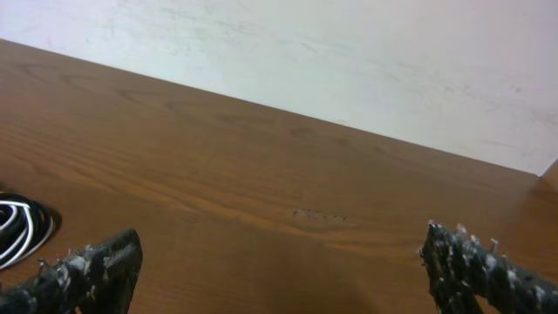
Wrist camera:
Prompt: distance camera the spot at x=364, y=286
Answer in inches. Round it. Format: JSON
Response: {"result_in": 11}

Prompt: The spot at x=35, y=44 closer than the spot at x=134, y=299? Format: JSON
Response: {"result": false}

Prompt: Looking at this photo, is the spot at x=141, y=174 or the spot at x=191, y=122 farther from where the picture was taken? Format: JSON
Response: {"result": "spot at x=191, y=122"}

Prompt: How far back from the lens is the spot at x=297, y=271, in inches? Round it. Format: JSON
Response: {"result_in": 11}

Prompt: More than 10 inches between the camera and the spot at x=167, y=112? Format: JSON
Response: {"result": true}

